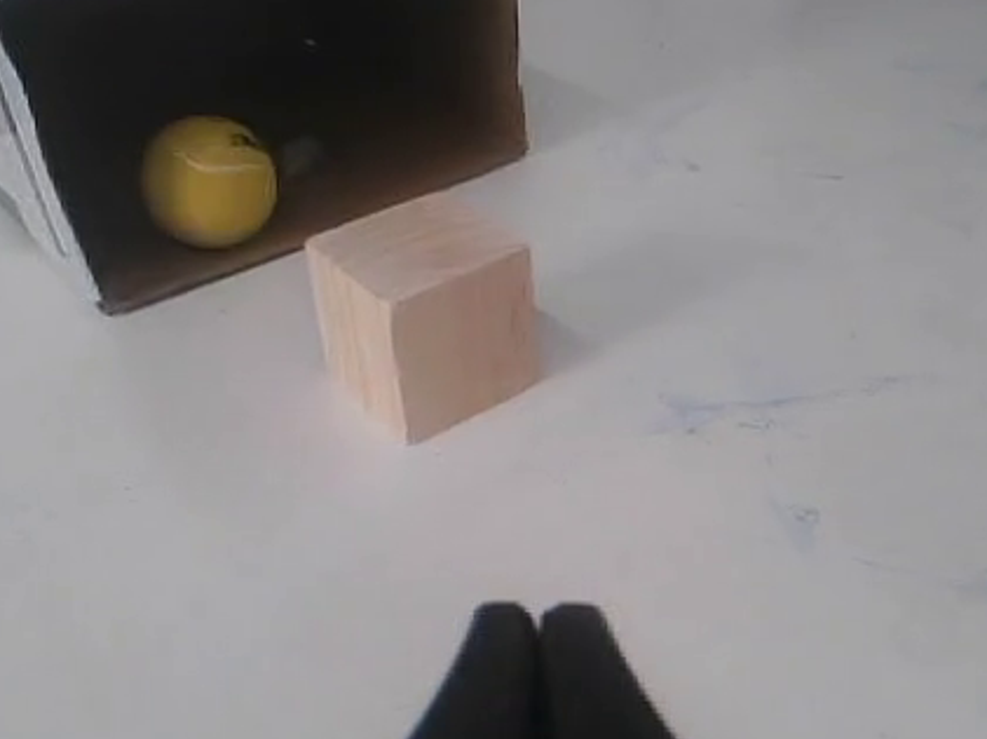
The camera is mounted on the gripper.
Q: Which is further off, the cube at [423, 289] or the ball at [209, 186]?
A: I'd go with the ball.
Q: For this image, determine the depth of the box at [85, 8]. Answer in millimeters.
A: It's 436 millimeters away.
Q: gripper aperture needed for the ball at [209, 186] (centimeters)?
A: Looks like 5.9 centimeters.
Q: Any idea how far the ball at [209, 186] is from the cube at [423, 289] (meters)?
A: I'd say 0.154 meters.
